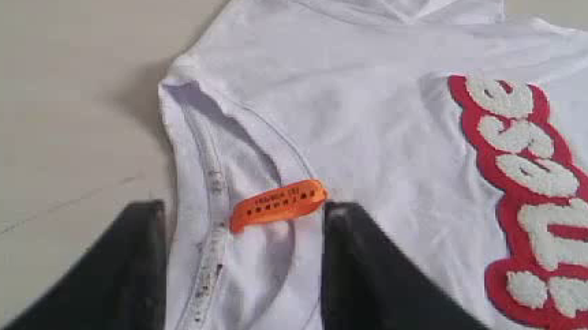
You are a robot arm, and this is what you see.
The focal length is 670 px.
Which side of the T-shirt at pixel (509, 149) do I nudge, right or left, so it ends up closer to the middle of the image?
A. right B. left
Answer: A
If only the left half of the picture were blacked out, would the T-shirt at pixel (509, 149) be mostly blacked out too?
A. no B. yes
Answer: A
